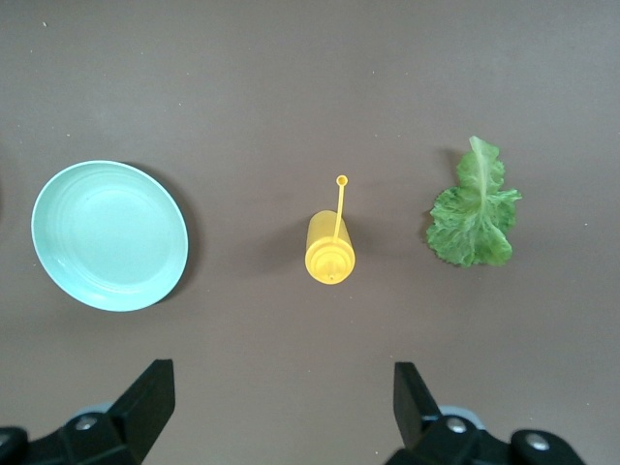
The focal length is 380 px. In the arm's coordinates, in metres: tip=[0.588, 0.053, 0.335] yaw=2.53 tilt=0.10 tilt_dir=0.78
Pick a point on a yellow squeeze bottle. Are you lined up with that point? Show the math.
Yellow squeeze bottle: pixel (330, 256)
Where the gripper would land: (304, 234)
Offset right in the image ≈ 0.027 m
Offset up in the image ≈ 0.000 m
Image right, in the arm's axes = (cos(yaw), sin(yaw)) = (cos(2.53), sin(2.53)) = (-0.819, 0.574)
Image up, in the arm's axes = (-sin(yaw), cos(yaw)) = (-0.574, -0.819)
Move = offset right × image right + offset up × image up = 0.027 × (-0.819, 0.574) + 0.000 × (-0.574, -0.819) = (-0.022, 0.015) m
Target = tip + move = (0.588, 0.053) + (-0.022, 0.015) = (0.566, 0.068) m
Distance to move = √((-0.022)² + 0.015²) = 0.027 m
Lined up (within 0.02 m)? 0.027 ≥ 0.02, so no
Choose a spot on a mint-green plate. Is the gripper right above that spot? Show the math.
Mint-green plate: pixel (110, 232)
Where the gripper would land: (304, 234)
Offset right in the image ≈ -0.257 m
Offset up in the image ≈ -0.006 m
Image right, in the arm's axes = (cos(yaw), sin(yaw)) = (cos(2.53), sin(2.53)) = (-0.819, 0.574)
Image up, in the arm's axes = (-sin(yaw), cos(yaw)) = (-0.574, -0.819)
Move = offset right × image right + offset up × image up = -0.257 × (-0.819, 0.574) + (-0.006) × (-0.574, -0.819) = (0.214, -0.143) m
Target = tip + move = (0.588, 0.053) + (0.214, -0.143) = (0.802, -0.090) m
Distance to move = √(0.214² + (-0.143)²) = 0.257 m
Lined up (within 0.02 m)? 0.257 ≥ 0.02, so no
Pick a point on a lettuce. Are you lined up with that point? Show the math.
Lettuce: pixel (472, 213)
Where the gripper would land: (304, 234)
Offset right in the image ≈ 0.209 m
Offset up in the image ≈ 0.016 m
Image right, in the arm's axes = (cos(yaw), sin(yaw)) = (cos(2.53), sin(2.53)) = (-0.819, 0.574)
Image up, in the arm's axes = (-sin(yaw), cos(yaw)) = (-0.574, -0.819)
Move = offset right × image right + offset up × image up = 0.209 × (-0.819, 0.574) + 0.016 × (-0.574, -0.819) = (-0.180, 0.107) m
Target = tip + move = (0.588, 0.053) + (-0.180, 0.107) = (0.408, 0.160) m
Distance to move = √((-0.180)² + 0.107²) = 0.209 m
Lined up (within 0.02 m)? 0.209 ≥ 0.02, so no
